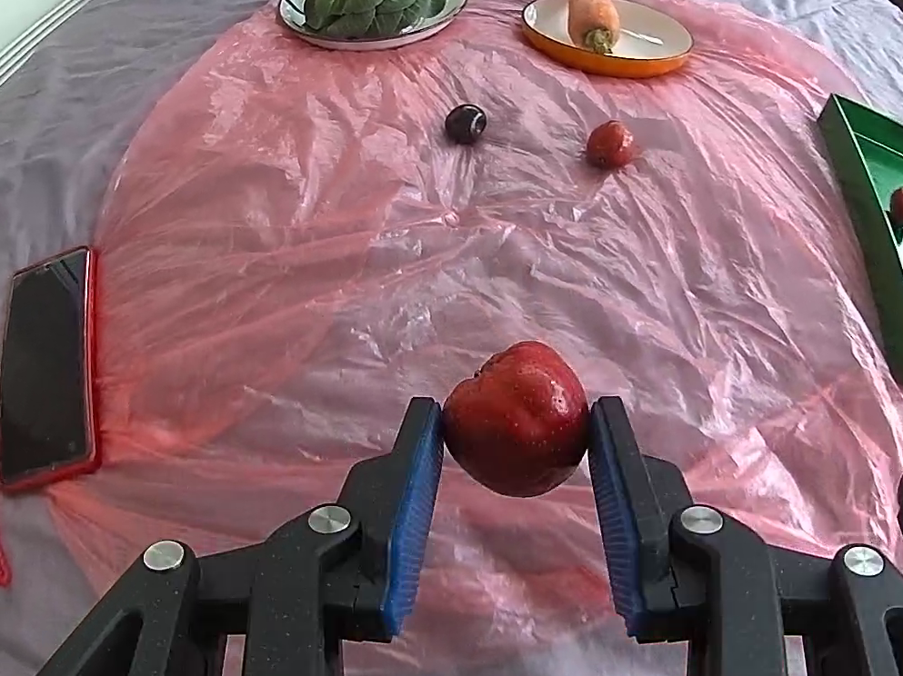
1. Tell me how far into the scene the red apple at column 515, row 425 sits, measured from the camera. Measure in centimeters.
10.9 cm
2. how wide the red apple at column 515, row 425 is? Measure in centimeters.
3.1 cm
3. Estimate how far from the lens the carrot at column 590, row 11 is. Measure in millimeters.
465 mm
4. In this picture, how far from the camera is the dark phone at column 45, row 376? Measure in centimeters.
23.2 cm
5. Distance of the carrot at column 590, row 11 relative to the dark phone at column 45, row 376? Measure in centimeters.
50.6 cm
